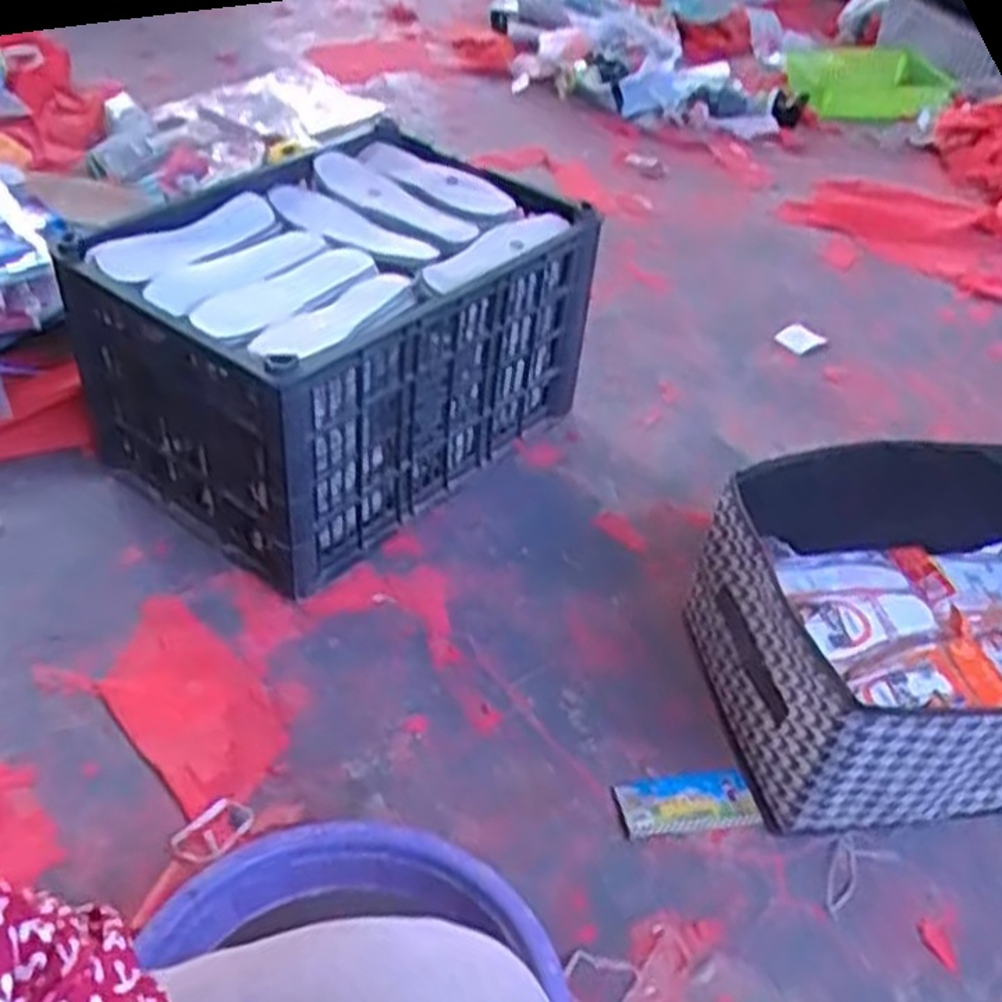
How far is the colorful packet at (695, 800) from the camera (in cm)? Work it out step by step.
Opposite edges: (618, 812), (753, 796)
True span ≈ 12.0 cm
Span in the image = √((753 - 618)² + (812 - 796)²) = 136 px
Focal length ≈ 1070 px
Depth = focal length × true span / span in the image = 1070 × 12.0 / 136 = 94.4 cm
